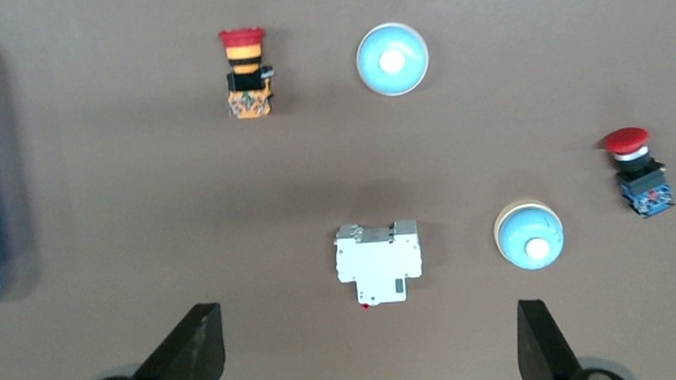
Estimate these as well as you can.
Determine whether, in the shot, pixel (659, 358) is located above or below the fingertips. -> In the shot, pixel (659, 358) is below the fingertips.
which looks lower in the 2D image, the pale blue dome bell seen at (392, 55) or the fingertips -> The fingertips are lower in the 2D image.
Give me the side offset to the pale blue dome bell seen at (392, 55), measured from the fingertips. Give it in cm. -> Probably 0.5 cm to the right.
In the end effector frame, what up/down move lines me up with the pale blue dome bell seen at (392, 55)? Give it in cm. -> Moving 9.0 cm up aligns it.
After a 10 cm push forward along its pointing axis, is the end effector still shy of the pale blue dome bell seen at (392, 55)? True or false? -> True.
